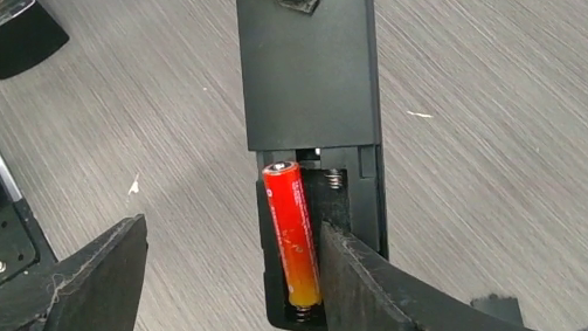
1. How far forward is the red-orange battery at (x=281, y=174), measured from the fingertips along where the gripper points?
The along-axis distance from the fingertips to the red-orange battery at (x=281, y=174) works out to 0.3 inches.
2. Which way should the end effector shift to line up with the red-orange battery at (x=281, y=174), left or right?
To reach the red-orange battery at (x=281, y=174), the hand has to go right.
